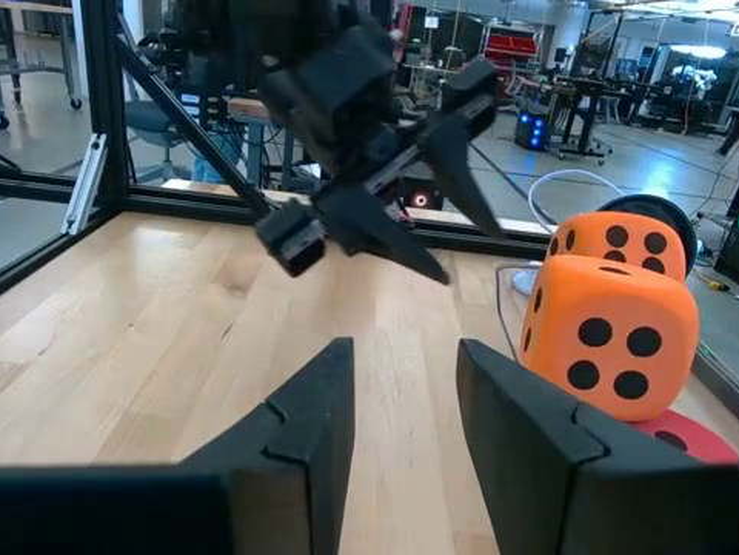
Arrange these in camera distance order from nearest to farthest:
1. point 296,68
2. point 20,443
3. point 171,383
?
point 296,68
point 20,443
point 171,383

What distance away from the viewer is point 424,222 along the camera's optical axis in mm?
780

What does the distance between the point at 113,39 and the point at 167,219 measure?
24.1 cm

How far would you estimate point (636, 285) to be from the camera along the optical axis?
268mm

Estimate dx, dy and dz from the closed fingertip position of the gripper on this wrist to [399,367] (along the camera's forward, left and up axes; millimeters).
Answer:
(352, -18, -65)

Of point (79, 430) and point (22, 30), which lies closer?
point (79, 430)

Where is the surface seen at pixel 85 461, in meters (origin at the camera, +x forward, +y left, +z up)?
(0.319, 0.183, -0.119)

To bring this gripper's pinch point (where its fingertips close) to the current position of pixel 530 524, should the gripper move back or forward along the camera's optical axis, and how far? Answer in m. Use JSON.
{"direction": "back", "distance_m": 0.037}

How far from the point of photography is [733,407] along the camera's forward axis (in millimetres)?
463

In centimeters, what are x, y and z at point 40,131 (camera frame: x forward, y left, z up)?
(355.0, 237.3, 105.0)

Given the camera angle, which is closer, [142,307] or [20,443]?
[20,443]

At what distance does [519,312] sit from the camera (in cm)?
59.5

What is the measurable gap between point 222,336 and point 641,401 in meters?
0.35

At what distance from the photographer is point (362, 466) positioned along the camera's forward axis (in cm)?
34.7

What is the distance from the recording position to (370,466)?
34.8 cm

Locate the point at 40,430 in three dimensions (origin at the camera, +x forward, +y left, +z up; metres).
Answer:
(0.336, 0.224, -0.104)

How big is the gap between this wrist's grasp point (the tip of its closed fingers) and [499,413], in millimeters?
30

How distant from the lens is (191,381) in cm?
40.5

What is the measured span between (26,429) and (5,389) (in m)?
0.05

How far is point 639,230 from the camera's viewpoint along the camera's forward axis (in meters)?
0.34

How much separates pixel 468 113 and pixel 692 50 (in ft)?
19.20

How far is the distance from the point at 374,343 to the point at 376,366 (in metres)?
0.04

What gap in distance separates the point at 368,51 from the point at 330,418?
267 millimetres

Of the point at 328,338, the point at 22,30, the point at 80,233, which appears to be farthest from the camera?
the point at 22,30

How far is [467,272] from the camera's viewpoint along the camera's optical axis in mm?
682

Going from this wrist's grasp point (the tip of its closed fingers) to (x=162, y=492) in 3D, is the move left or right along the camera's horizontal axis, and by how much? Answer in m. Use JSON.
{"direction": "left", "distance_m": 0.024}

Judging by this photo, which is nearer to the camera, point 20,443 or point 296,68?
point 296,68
